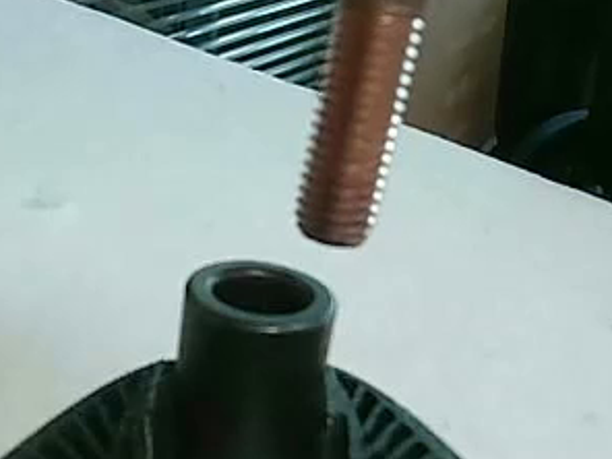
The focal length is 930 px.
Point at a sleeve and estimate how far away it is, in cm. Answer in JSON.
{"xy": [253, 358], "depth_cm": 11.8}
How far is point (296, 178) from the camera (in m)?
0.466
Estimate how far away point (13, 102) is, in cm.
52.5
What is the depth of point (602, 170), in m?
0.659
